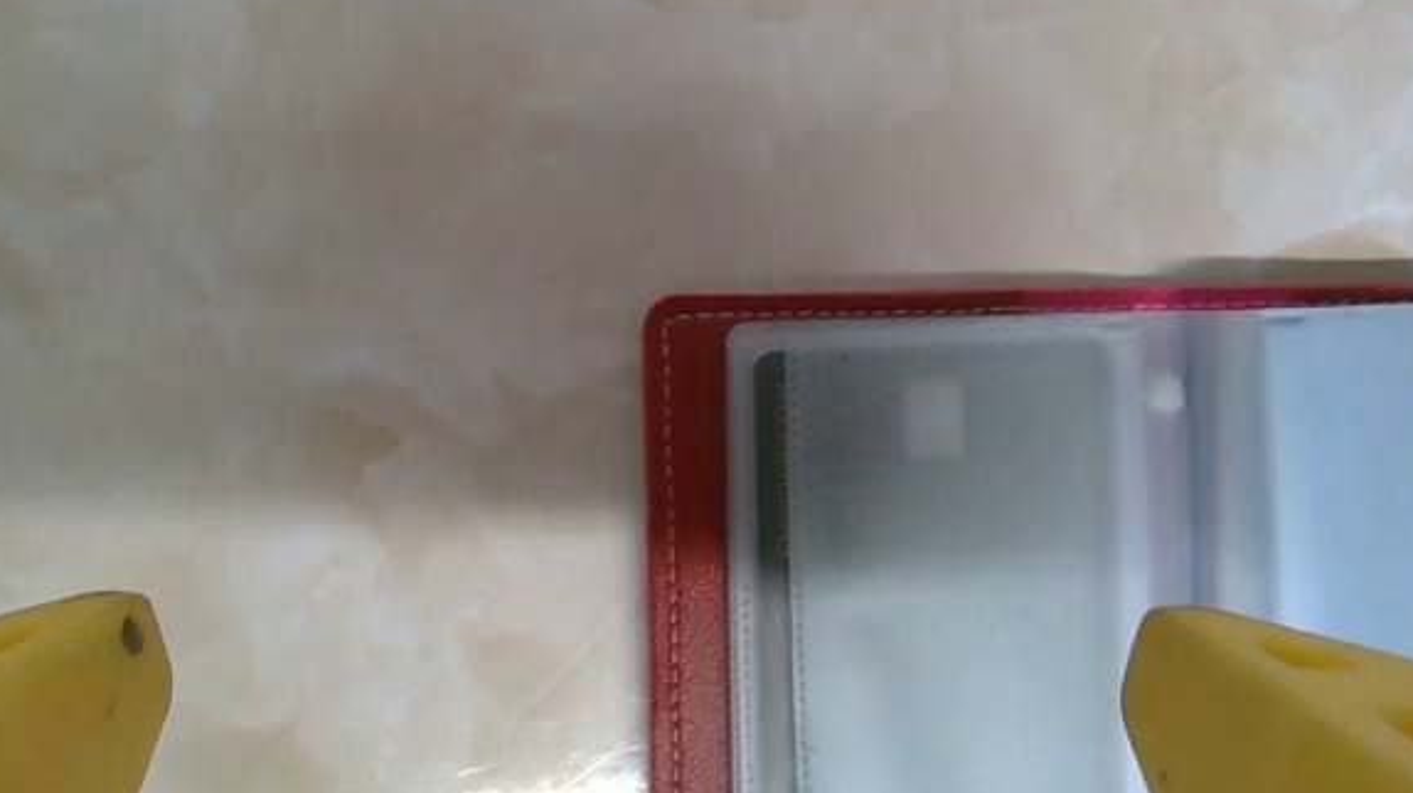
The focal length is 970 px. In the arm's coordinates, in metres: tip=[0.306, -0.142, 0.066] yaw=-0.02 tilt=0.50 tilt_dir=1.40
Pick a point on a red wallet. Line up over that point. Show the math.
Red wallet: pixel (1123, 405)
Going straight down, the gripper lands at: (615, 535)
Error right in the picture ≈ 0.079 m
Error up in the picture ≈ 0.021 m
Picture right, in the arm's axes = (cos(yaw), sin(yaw)) = (cos(-0.02), sin(-0.02)) = (1.000, -0.020)
Picture up, in the arm's axes = (-sin(yaw), cos(yaw)) = (0.020, 1.000)
Move = error right * picture right + error up * picture up = 0.079 * (1.000, -0.020) + 0.021 * (0.020, 1.000) = (0.079, 0.019) m
New position = tip + move = (0.306, -0.142) + (0.079, 0.019) = (0.385, -0.123) m
Length of the move = sqrt(0.079^2 + 0.019^2) = 0.081 m
Lined up before the move (within 0.02 m)? 0.081 >= 0.02, so no
